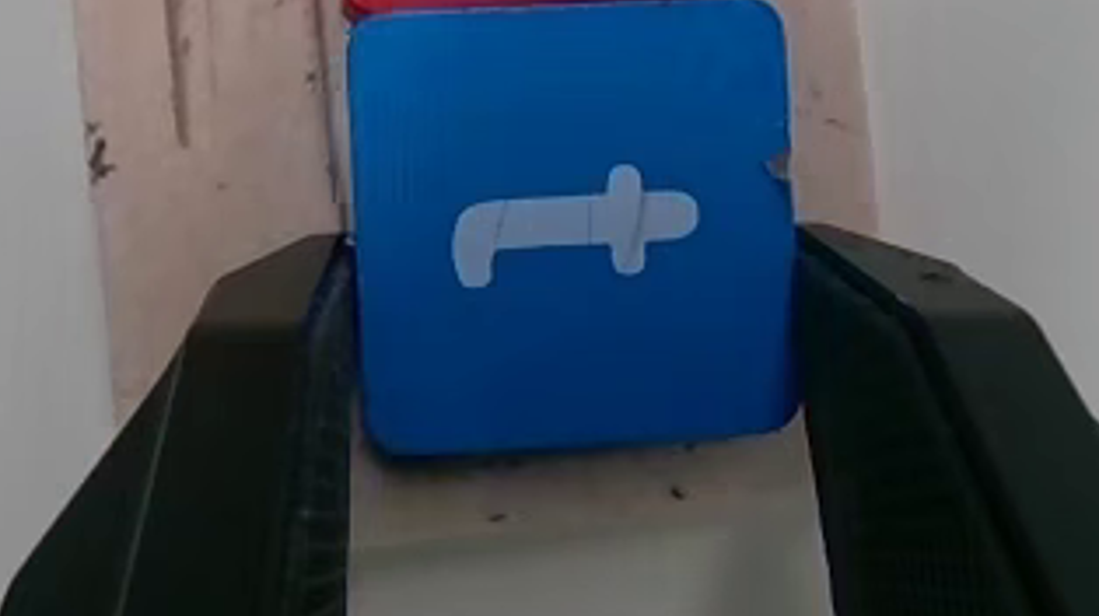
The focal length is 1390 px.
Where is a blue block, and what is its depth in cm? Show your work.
Location: (575, 243)
Opposite edges: (562, 8), (586, 445)
Span in pixels = sqrt((586 - 562)**2 + (445 - 8)**2) = 438 px
Physical span ~ 3.0 cm
Distance = focal length * physical span / span in pixels = 1390 * 3.0 / 438 = 9.5 cm
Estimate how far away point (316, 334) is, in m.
0.080
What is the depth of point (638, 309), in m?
0.094
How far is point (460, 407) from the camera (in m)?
0.094
